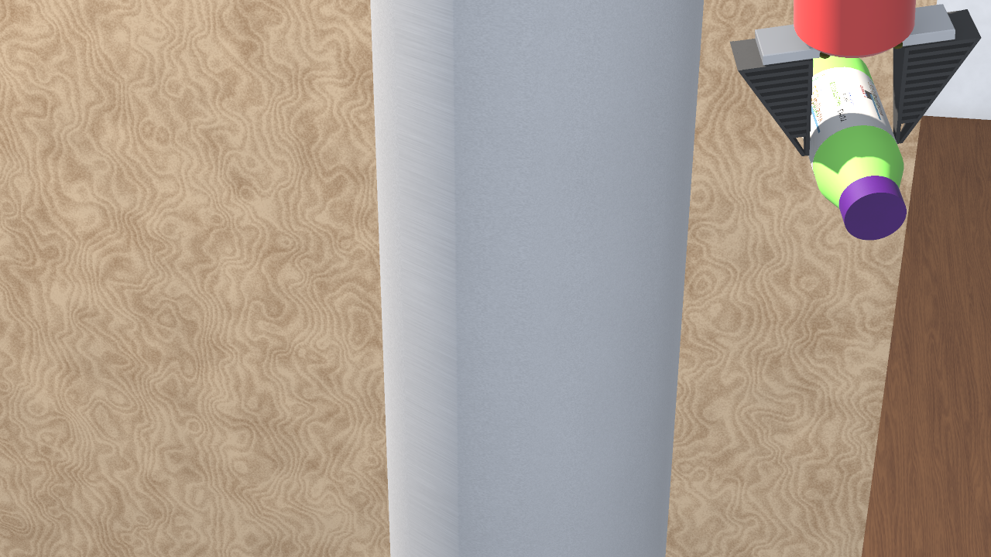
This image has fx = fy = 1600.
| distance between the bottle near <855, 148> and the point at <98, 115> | 485 mm |
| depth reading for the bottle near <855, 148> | 779 mm |
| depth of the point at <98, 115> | 1009 mm |
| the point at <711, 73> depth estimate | 913 mm |
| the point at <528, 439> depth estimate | 370 mm |
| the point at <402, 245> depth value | 363 mm |
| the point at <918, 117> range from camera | 794 mm |
